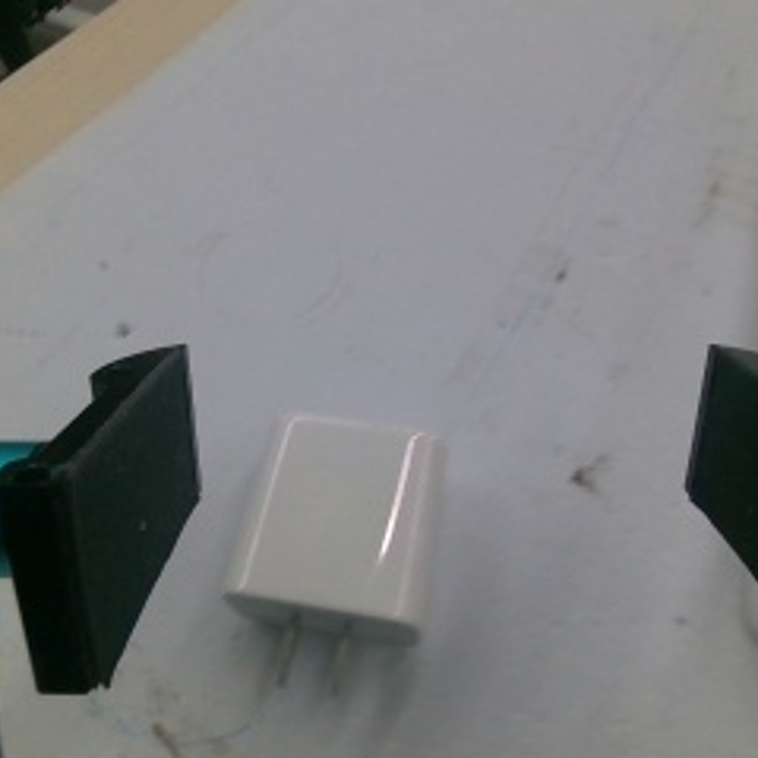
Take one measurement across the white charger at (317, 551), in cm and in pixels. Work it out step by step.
True size ≈ 4.4 cm
Endpoints: (241, 542), (426, 565)
Size in pixels = √((426 - 241)² + (565 - 542)²) = 186 px
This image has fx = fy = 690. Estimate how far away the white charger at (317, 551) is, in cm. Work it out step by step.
Depth = focal length × true size / size in pixels = 690 × 4.4 / 186 = 16.3 cm
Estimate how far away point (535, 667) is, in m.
0.168
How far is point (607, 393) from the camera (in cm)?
21.0
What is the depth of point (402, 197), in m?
0.261
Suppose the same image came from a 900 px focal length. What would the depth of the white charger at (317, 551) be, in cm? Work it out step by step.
Depth = focal length × true size / size in pixels = 900 × 4.4 / 186 = 21.3 cm
